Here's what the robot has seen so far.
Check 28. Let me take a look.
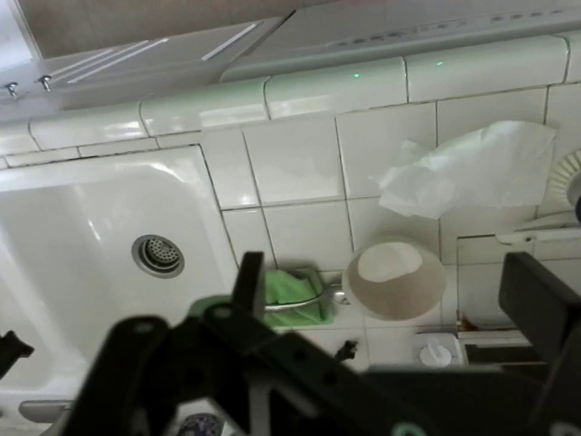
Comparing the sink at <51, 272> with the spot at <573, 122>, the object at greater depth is the sink at <51, 272>.
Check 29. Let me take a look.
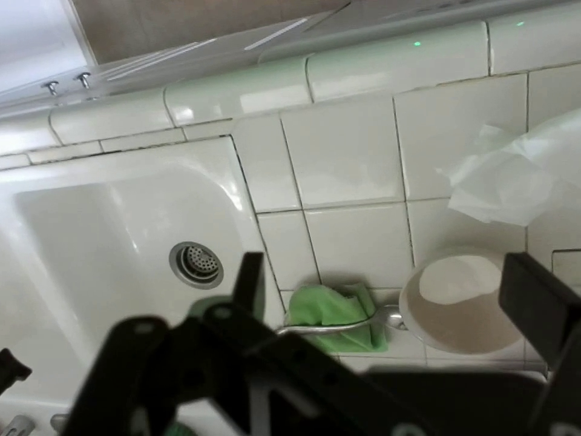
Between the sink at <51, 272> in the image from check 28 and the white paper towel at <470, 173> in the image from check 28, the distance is 731 millimetres.
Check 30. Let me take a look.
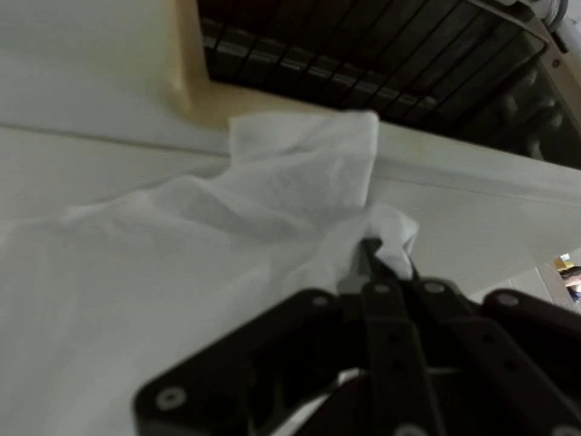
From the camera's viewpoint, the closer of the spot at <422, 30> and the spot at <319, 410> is the spot at <319, 410>.
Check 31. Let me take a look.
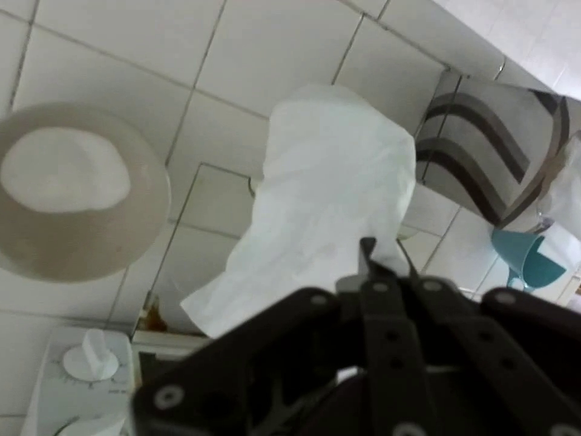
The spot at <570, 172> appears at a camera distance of 350 millimetres.
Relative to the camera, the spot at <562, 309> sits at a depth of 115 millimetres.
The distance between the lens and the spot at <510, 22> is 1566 millimetres.
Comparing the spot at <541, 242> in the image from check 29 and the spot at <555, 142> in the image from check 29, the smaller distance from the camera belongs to the spot at <555, 142> in the image from check 29.
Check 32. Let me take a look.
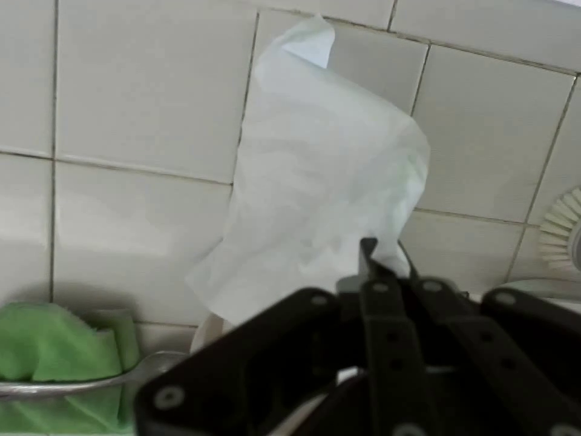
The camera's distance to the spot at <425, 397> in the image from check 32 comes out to 77 millimetres.
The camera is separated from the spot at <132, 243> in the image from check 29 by 879 millimetres.
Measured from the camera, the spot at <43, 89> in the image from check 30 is 91 millimetres away.
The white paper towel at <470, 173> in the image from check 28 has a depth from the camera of 455 millimetres.
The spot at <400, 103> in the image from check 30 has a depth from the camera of 364 millimetres.
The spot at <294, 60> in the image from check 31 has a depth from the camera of 367 millimetres.
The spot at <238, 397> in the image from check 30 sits 88 millimetres from the camera.
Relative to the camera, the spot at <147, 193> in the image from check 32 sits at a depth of 297 millimetres.
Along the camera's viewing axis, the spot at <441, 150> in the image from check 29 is 419 millimetres out.
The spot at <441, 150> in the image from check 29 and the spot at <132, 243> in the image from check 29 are 655 millimetres apart.
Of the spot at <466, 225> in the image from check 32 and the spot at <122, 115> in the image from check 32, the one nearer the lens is the spot at <122, 115> in the image from check 32.
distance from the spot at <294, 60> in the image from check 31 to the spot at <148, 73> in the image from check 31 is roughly 116 millimetres
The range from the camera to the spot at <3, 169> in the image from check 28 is 622 millimetres.
